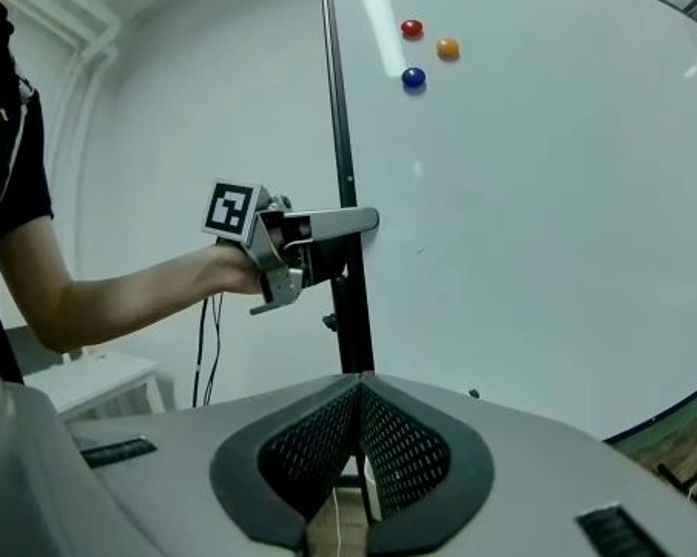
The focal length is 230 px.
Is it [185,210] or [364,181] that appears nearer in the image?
[364,181]

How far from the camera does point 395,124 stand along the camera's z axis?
23.5 cm

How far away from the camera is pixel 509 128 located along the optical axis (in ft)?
0.67

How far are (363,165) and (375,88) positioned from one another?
4.15 inches

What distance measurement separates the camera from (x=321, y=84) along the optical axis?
805 mm

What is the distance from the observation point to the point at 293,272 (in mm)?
260

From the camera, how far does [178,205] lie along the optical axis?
3.268 ft

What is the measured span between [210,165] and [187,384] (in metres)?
1.10

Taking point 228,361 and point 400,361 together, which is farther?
point 228,361

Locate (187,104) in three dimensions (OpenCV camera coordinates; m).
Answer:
(-0.895, -0.916, 0.928)

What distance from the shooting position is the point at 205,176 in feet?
3.11

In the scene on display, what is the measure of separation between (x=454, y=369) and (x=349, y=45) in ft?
1.47

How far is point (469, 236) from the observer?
0.24 meters

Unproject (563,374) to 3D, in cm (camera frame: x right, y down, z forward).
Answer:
(27.6, 13.2, 22.6)

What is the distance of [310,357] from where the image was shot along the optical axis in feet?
3.13

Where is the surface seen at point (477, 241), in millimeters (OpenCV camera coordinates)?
(143, -40, 234)

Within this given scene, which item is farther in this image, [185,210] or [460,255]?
[185,210]

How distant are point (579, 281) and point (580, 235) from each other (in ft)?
0.18

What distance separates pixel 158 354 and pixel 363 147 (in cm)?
141.9

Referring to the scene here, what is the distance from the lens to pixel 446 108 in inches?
8.57

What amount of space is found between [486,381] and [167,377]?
1453 mm
